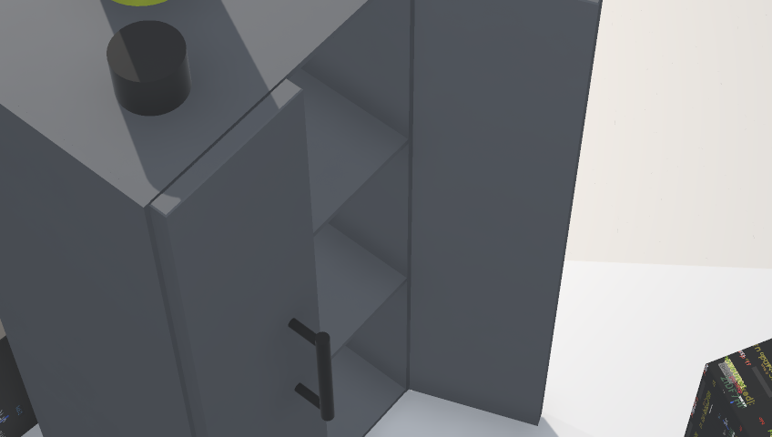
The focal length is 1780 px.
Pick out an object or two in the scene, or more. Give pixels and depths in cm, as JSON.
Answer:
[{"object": "cylinder", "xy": [149, 67], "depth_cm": 106.3}]

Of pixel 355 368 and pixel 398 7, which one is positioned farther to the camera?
pixel 355 368

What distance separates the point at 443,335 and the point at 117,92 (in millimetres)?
538

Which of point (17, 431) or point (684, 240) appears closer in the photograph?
point (17, 431)

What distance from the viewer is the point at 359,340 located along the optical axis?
5.364 ft

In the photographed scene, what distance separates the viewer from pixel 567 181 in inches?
51.17

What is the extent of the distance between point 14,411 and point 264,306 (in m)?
0.443

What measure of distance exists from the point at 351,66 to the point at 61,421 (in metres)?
0.439

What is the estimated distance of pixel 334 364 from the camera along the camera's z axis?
1655 mm

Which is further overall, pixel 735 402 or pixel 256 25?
pixel 735 402

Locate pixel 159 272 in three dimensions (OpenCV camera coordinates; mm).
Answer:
(-141, 34, 1110)

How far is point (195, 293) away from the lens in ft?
3.717

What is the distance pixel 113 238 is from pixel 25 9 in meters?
0.158

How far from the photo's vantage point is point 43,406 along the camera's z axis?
152.6cm

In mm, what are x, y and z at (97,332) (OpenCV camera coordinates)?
(-207, 82, 1276)

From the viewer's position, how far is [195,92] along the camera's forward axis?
1.095 metres

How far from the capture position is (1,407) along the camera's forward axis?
1562mm

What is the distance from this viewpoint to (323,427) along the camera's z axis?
147.0 centimetres
